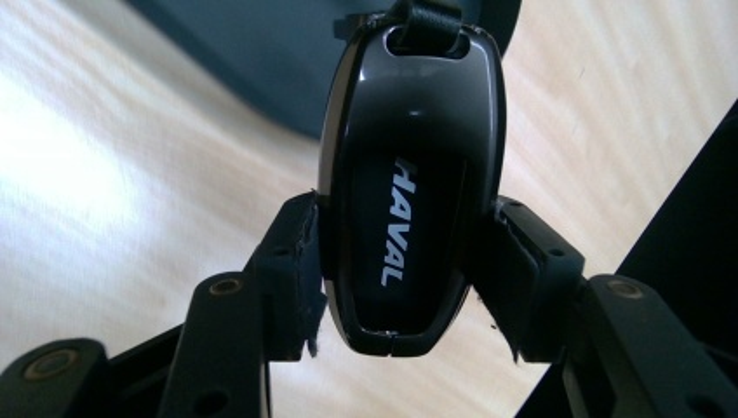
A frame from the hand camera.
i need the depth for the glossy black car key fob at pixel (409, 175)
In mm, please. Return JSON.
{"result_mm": 75}
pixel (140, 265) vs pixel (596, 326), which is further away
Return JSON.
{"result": "pixel (140, 265)"}
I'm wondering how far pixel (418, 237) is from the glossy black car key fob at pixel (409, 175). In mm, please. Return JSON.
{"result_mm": 15}
